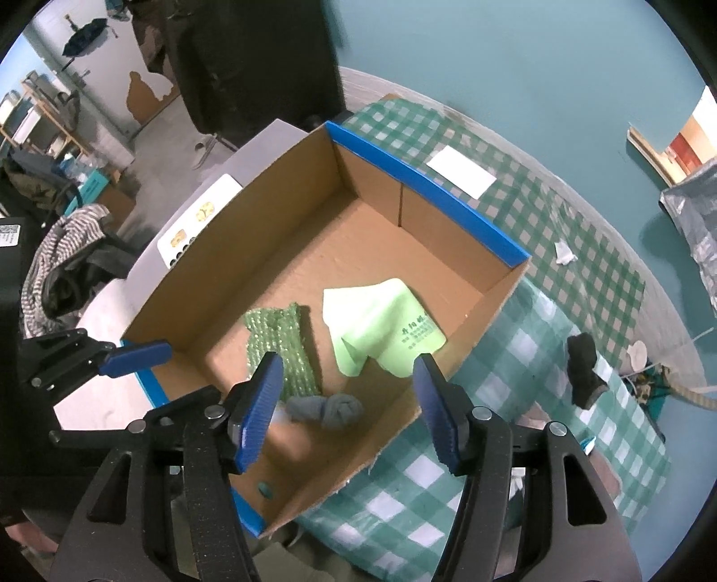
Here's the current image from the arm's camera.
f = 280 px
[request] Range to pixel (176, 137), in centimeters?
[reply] 155.2
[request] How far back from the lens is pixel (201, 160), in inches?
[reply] 54.4
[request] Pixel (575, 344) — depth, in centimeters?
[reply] 23.2
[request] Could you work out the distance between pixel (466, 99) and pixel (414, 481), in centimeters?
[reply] 95.2
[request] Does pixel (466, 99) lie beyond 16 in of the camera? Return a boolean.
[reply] True
